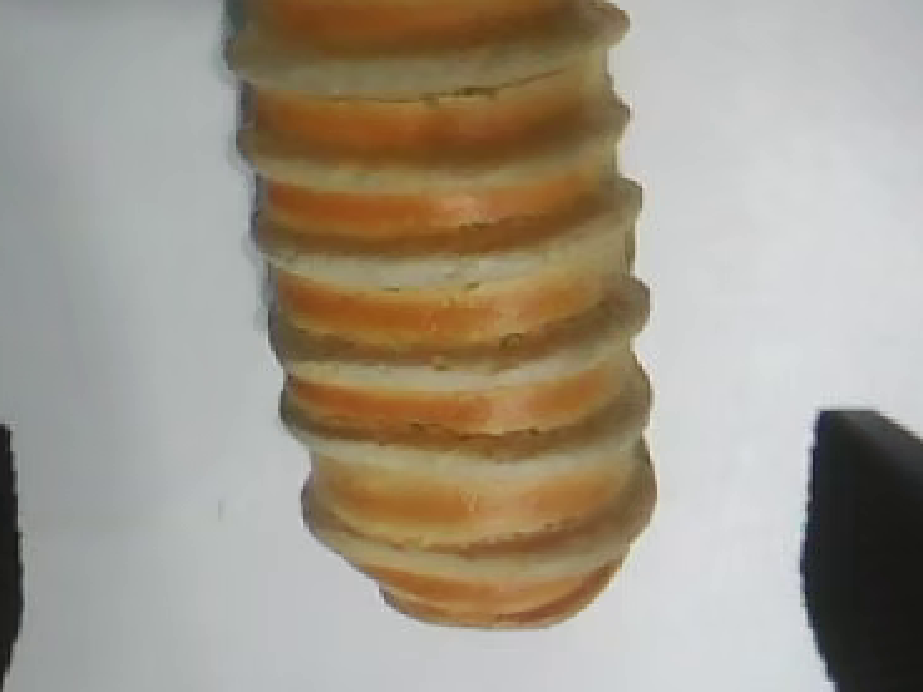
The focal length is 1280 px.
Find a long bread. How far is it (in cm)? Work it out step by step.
Pixel: (432, 184)
Edges: (253, 208), (625, 176)
Apparent size = √((625 - 253)² + (208 - 176)²) = 373 px
True size ≈ 5.5 cm
Depth = focal length × true size / apparent size = 1280 × 5.5 / 373 = 18.9 cm
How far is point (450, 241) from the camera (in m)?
0.18
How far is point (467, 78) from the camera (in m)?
0.17
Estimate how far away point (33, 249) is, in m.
0.23
